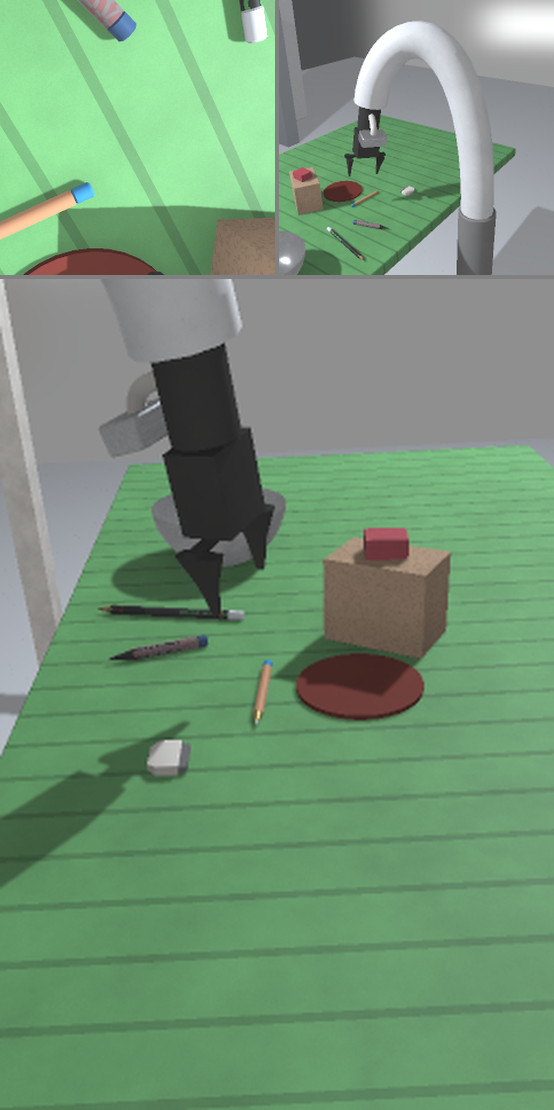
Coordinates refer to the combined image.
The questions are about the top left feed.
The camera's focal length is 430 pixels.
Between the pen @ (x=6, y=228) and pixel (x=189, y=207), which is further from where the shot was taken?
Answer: Pixel (x=189, y=207)
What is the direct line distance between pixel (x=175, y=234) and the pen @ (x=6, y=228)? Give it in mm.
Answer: 89mm
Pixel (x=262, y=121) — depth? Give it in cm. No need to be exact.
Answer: 23cm
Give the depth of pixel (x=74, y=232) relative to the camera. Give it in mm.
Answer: 210mm
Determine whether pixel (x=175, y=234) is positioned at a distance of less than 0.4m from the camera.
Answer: Yes
